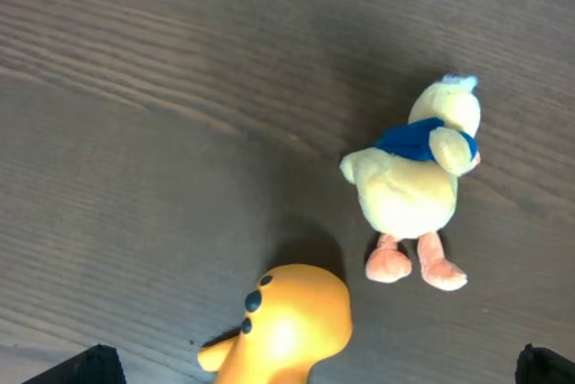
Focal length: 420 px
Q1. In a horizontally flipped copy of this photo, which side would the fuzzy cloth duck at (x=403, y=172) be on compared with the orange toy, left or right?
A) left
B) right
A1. A

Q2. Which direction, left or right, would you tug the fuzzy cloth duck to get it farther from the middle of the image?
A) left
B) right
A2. B

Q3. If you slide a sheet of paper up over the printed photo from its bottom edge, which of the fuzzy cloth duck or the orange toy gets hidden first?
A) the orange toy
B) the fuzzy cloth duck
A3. A

